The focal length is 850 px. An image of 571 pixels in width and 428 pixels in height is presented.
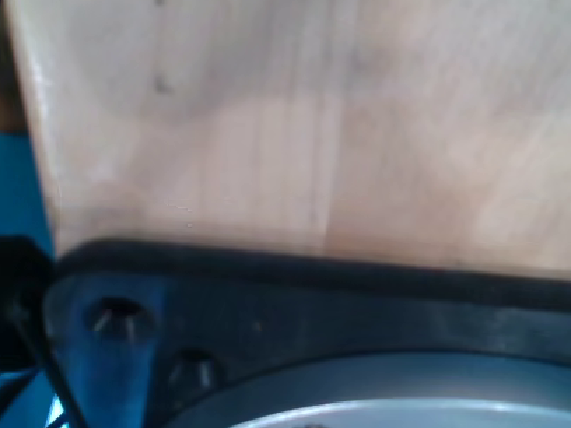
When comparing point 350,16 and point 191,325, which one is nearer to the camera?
point 350,16

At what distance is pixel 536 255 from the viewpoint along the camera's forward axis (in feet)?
0.428

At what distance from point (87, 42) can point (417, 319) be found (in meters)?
0.066

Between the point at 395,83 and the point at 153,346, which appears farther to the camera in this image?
the point at 153,346

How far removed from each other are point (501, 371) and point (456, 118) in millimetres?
44

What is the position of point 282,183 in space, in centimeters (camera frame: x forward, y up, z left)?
(12.2, 0.4, 0.1)

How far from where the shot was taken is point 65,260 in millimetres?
136

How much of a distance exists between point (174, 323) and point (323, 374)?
1.01 inches

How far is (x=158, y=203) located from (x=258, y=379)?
3.5cm

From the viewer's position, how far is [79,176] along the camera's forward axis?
0.406ft

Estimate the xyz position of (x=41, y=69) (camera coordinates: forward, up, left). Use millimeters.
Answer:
(109, 19, 32)

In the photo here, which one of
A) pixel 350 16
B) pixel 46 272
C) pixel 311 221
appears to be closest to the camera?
pixel 350 16

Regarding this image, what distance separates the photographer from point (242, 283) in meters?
0.132

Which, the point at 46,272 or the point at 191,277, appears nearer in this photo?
the point at 191,277

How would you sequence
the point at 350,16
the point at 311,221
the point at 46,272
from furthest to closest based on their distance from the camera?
1. the point at 46,272
2. the point at 311,221
3. the point at 350,16

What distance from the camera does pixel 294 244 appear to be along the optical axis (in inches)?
5.20

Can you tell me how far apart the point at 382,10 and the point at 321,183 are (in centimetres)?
3.0

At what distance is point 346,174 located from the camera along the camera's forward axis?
0.120 meters

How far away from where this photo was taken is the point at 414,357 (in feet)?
0.444

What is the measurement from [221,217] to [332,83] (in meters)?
0.031

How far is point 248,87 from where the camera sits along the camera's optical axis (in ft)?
0.360

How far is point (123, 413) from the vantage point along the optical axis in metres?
0.160

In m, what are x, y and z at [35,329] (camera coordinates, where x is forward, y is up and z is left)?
(0.147, -0.020, 0.043)
